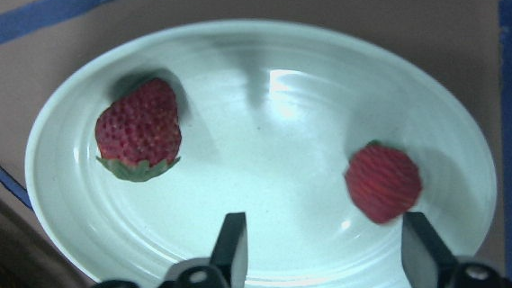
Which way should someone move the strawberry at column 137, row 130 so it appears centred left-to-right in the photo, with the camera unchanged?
right
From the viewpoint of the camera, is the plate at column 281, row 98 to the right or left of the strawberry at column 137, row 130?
right
